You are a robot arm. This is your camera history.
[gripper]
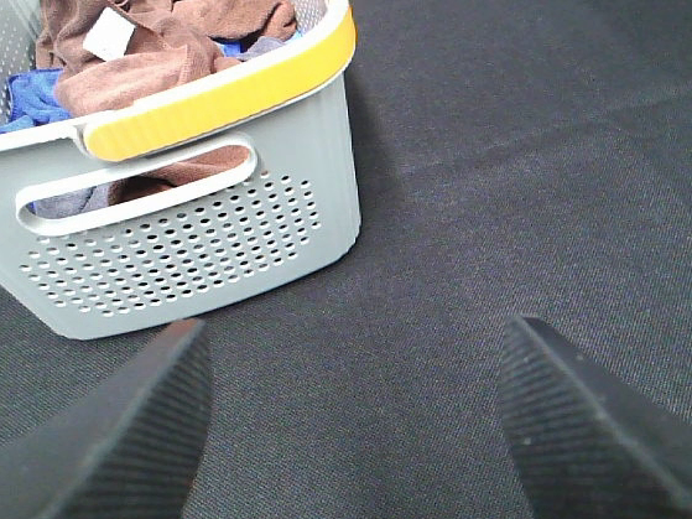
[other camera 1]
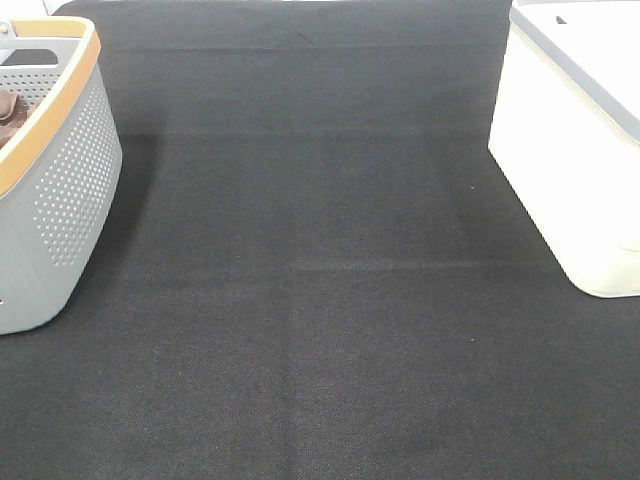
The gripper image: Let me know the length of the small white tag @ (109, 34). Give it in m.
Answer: 0.035
